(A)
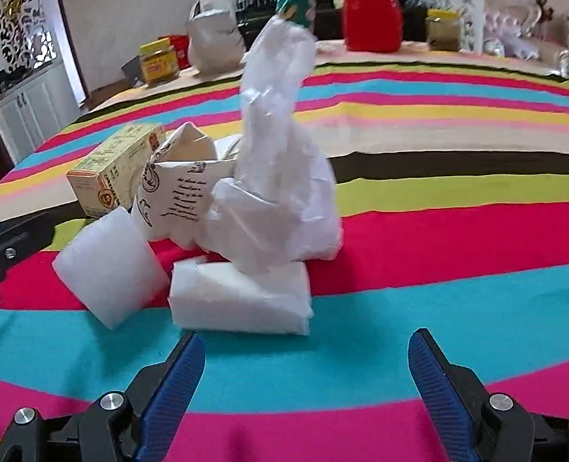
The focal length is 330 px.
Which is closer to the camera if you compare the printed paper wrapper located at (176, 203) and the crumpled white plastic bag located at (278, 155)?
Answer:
crumpled white plastic bag
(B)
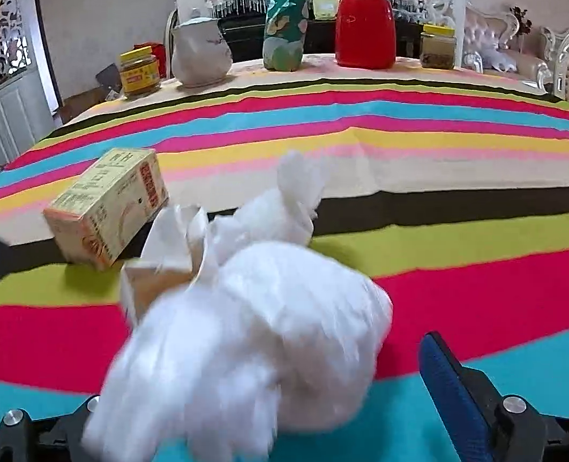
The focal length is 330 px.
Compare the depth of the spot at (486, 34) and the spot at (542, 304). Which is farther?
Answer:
spot at (486, 34)
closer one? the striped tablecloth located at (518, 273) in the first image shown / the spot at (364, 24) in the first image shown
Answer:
striped tablecloth located at (518, 273) in the first image shown
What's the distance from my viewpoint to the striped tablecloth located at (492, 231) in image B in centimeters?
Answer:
21.3
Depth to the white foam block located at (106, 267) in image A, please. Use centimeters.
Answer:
15.4
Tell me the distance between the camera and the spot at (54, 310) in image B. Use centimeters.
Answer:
19.1
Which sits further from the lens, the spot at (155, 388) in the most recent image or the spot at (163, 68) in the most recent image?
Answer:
spot at (163, 68) in the most recent image
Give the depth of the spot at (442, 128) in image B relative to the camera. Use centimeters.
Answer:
36.5
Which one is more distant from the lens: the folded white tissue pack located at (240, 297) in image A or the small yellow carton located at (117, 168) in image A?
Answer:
small yellow carton
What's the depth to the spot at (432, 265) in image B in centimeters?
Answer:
19.3
